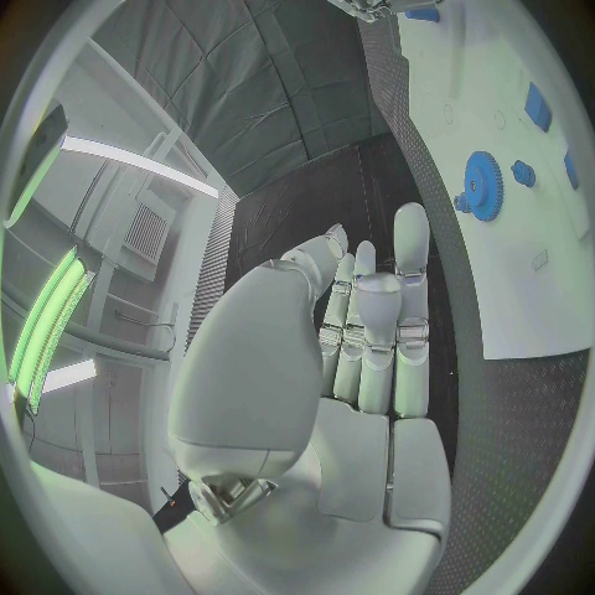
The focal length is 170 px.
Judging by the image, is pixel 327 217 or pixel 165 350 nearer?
pixel 327 217

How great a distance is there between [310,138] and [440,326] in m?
1.225

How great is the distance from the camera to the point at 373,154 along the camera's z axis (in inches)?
34.25

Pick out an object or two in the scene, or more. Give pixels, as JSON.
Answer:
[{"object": "task board", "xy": [521, 298]}]

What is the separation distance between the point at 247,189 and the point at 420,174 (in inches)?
60.20

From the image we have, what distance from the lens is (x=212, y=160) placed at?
115.7 centimetres

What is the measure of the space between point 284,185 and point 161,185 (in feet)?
5.620

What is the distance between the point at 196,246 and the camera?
5.563 ft

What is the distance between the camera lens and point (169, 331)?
4.894 ft

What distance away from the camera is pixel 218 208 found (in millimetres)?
1660

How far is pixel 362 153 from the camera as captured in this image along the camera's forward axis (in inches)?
36.05

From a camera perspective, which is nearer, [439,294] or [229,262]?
[439,294]

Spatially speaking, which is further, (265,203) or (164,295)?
(164,295)

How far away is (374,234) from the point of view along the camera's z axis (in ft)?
2.483

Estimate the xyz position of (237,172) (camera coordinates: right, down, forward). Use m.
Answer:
(-0.559, -0.903, 1.279)

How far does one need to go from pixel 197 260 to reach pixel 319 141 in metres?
1.461

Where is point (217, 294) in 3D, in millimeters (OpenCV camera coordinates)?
(-645, -33, 1224)

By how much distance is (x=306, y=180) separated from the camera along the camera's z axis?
109.3cm
